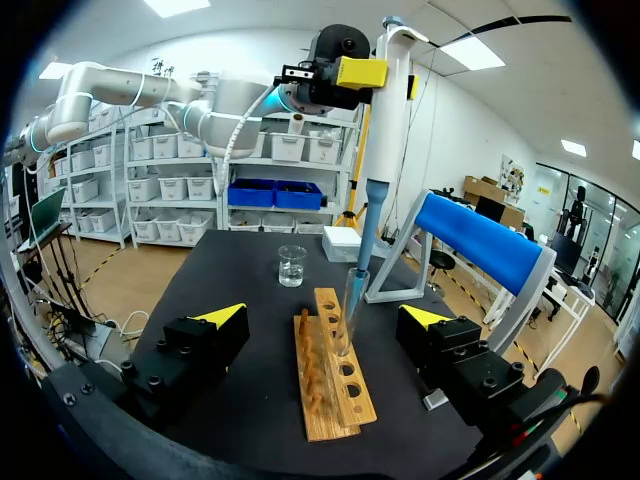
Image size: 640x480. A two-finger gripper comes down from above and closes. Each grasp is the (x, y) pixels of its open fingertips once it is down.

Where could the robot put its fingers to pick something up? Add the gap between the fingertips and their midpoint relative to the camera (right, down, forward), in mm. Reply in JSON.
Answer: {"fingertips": [[274, 261], [309, 263]], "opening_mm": 84, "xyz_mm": [-77, 67, 490]}

